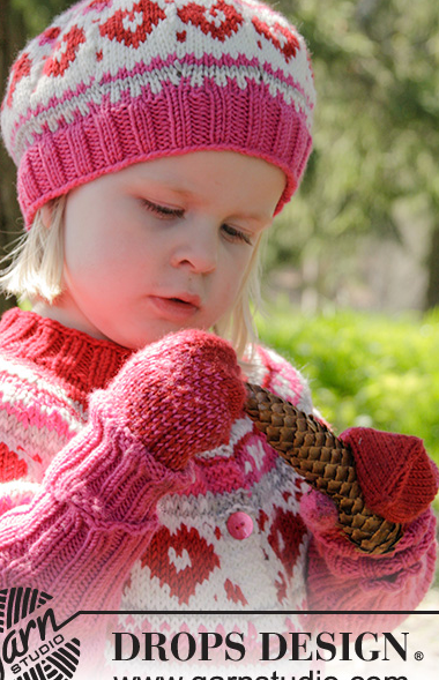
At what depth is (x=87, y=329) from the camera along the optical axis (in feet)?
4.84

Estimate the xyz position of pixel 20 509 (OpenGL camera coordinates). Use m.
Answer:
(-0.32, -0.27, -1.20)

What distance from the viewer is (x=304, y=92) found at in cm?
156

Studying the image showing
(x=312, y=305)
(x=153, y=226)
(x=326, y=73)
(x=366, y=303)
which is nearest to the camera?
(x=153, y=226)

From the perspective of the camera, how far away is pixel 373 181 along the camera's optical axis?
315 inches

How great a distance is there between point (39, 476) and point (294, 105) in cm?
87

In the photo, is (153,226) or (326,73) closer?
(153,226)

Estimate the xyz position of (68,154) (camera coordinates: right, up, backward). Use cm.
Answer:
(-29, 35, -142)

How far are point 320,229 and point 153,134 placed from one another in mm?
8798

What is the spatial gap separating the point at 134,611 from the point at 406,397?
151 inches

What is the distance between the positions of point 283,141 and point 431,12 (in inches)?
324

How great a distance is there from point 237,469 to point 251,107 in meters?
0.69

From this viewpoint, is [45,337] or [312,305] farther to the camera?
[312,305]

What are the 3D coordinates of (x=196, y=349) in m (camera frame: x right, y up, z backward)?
(-0.04, -0.01, -1.20)

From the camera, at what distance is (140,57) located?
1.36 m

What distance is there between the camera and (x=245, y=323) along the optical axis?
1742mm

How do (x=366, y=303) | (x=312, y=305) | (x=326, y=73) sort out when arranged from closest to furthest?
1. (x=326, y=73)
2. (x=312, y=305)
3. (x=366, y=303)

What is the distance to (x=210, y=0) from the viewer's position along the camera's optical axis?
1451mm

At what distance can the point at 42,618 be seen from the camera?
1174 mm

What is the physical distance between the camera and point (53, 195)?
1.46m

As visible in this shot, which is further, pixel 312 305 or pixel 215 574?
pixel 312 305

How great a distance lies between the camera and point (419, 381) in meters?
5.15

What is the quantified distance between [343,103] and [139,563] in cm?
583
